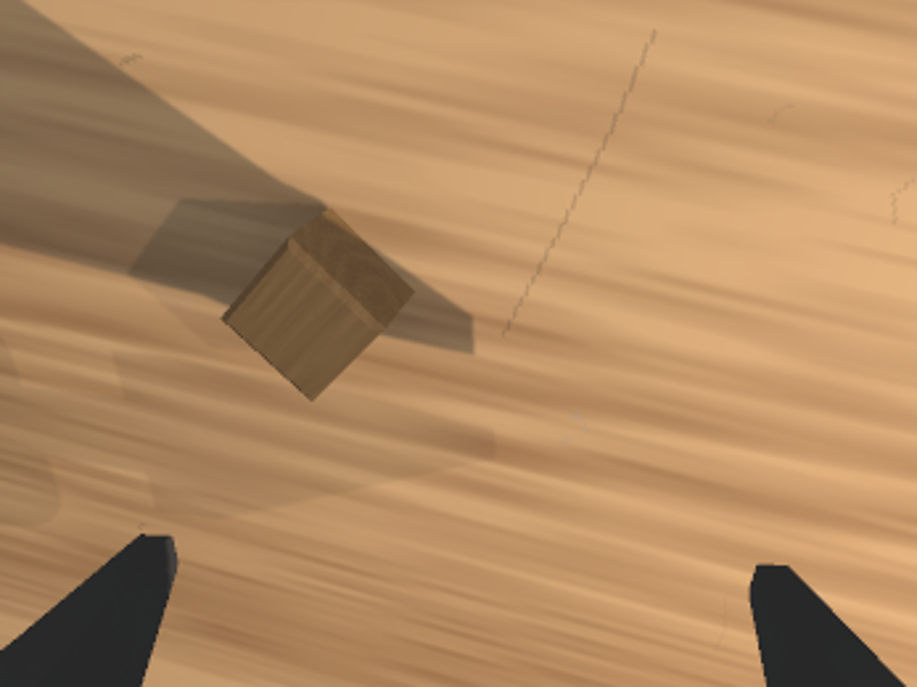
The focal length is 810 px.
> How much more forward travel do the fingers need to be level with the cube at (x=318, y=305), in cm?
3.0 cm.
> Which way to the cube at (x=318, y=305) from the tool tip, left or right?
Left.
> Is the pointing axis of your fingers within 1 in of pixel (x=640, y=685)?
No.
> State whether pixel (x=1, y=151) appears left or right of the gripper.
Left.
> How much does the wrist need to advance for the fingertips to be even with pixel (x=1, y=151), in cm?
6.4 cm.
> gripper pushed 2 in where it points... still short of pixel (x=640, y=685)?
No.
